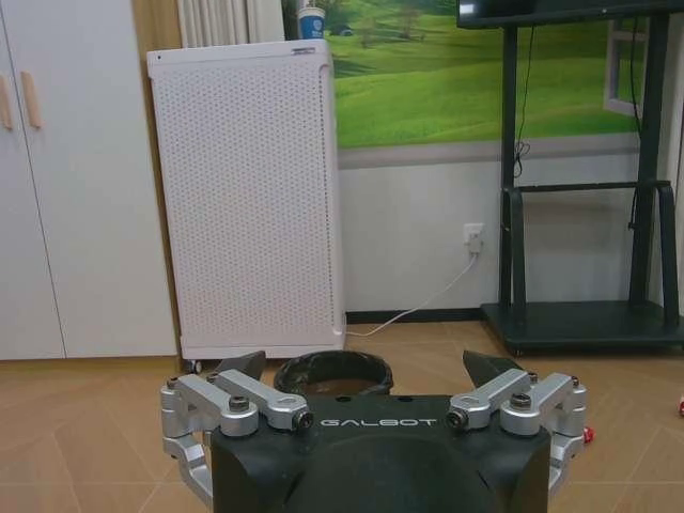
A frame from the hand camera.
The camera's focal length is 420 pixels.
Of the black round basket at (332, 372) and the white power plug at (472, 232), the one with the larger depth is the white power plug.
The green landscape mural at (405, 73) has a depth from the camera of 168.6 cm.
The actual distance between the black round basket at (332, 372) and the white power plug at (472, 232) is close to 108.4 cm.
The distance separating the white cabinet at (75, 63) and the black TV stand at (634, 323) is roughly 207.3 cm.
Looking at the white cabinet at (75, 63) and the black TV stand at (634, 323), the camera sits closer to the white cabinet.
